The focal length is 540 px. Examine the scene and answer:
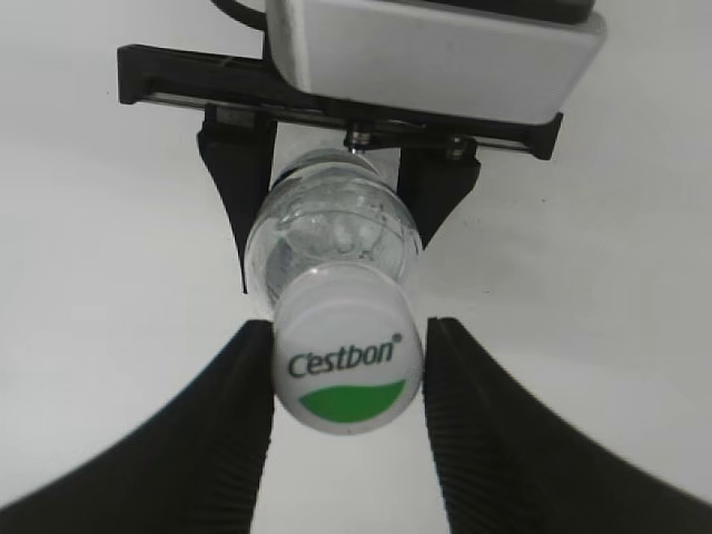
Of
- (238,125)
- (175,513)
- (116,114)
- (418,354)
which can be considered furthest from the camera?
(116,114)

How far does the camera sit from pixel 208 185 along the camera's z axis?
26.7 centimetres

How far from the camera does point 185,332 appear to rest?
0.283m

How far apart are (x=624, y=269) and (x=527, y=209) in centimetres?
6.5

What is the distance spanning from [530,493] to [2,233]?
278 millimetres

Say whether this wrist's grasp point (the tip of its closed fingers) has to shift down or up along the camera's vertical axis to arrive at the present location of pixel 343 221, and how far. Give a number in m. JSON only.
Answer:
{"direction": "up", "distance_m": 0.033}

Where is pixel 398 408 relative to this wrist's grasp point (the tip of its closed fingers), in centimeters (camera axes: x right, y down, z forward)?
(0.9, 0.8, -0.8)

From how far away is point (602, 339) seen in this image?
30.5 centimetres

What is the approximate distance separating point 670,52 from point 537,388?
187 mm

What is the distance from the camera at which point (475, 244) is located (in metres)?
0.286

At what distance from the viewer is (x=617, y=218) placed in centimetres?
28.9

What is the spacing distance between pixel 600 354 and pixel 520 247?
8.0 cm

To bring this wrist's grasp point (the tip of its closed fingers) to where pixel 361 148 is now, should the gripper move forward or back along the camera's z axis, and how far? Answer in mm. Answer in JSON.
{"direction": "forward", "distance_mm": 62}

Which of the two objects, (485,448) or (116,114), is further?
(116,114)

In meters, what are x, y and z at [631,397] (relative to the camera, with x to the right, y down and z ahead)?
(0.156, 0.086, 0.315)

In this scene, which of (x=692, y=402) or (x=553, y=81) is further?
(x=692, y=402)

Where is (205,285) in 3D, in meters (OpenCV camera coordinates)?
(-0.078, 0.019, 0.279)

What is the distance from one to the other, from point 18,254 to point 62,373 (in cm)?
6.4

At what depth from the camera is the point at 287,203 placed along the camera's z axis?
16.0 cm

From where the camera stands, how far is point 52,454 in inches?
11.44

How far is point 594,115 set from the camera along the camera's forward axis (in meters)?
0.275

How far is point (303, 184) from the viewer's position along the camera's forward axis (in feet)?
0.549

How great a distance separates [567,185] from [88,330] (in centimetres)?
25.5

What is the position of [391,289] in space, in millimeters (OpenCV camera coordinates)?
(7, 9, 114)

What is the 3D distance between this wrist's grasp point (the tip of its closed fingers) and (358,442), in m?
0.204

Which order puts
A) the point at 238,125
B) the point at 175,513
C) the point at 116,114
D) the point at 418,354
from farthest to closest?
the point at 116,114 > the point at 238,125 > the point at 418,354 > the point at 175,513

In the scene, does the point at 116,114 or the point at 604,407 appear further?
the point at 604,407
